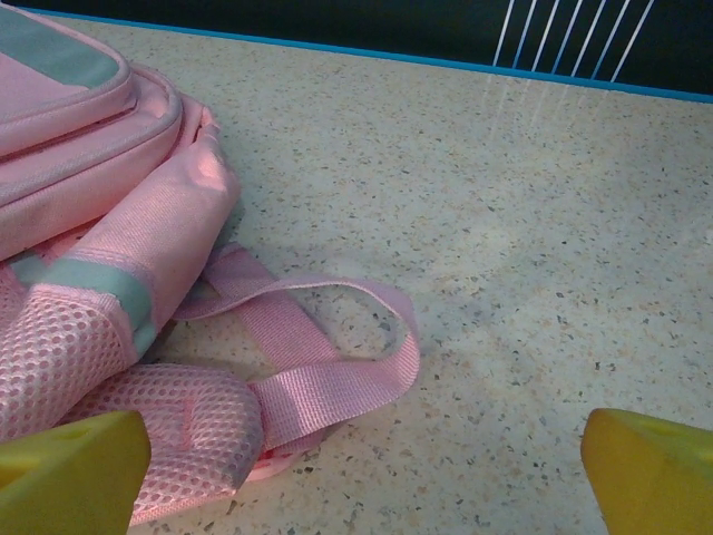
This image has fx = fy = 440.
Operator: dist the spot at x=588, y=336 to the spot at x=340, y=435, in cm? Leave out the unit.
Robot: 12.3
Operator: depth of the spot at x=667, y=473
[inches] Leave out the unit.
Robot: 2.7
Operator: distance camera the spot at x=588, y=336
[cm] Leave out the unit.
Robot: 20.0
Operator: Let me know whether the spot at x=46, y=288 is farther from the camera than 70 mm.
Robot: yes
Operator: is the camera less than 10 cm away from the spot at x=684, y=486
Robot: yes
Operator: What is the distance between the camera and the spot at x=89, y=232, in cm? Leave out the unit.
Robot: 14.4
